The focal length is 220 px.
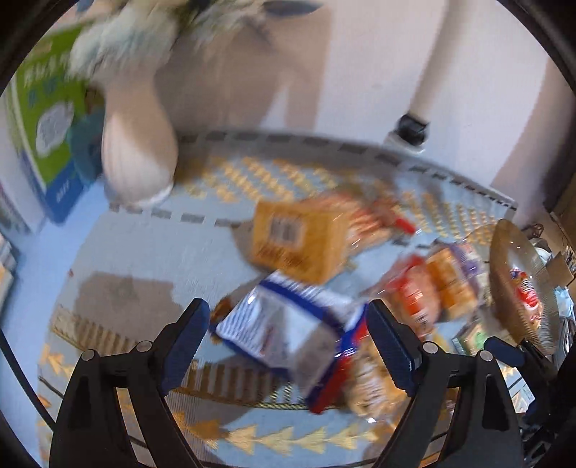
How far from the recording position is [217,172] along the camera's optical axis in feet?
0.851

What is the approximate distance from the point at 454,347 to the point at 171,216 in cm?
35.7

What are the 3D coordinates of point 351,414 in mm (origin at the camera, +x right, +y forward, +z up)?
(52, 130, -139)

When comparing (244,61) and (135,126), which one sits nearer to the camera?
(135,126)

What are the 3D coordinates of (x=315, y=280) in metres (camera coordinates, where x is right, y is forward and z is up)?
(0.021, 0.157, -0.029)

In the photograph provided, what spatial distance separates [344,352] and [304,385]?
0.031 m

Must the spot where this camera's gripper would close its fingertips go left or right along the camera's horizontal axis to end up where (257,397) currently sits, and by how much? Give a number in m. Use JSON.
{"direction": "left", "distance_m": 0.021}

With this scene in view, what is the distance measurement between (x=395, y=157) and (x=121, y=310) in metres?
0.300

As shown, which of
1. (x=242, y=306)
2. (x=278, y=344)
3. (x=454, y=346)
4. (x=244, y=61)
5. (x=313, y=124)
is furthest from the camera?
(x=313, y=124)

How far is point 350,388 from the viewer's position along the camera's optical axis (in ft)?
0.402

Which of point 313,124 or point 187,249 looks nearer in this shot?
point 187,249

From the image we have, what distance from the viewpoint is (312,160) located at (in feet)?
0.783

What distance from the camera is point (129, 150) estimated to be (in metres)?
0.157

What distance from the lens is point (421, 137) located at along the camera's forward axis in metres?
0.182

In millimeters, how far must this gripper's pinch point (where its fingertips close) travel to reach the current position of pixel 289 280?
31

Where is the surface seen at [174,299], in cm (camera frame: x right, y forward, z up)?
(-9.6, 16.8, -5.1)

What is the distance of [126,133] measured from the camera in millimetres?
147

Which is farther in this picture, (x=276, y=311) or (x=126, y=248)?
(x=126, y=248)

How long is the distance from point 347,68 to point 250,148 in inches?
6.25

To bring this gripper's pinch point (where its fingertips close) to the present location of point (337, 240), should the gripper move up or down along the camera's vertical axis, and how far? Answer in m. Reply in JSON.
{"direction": "up", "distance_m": 0.034}

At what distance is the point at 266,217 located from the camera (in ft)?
0.588

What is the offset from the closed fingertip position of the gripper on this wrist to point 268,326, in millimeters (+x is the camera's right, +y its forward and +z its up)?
(-12, 8, -22)

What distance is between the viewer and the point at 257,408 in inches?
4.98

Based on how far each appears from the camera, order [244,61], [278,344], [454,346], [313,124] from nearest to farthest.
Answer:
1. [278,344]
2. [454,346]
3. [244,61]
4. [313,124]

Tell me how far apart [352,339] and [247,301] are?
76 millimetres

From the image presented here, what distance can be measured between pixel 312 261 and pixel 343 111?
211mm

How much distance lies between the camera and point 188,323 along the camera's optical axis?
0.083 meters
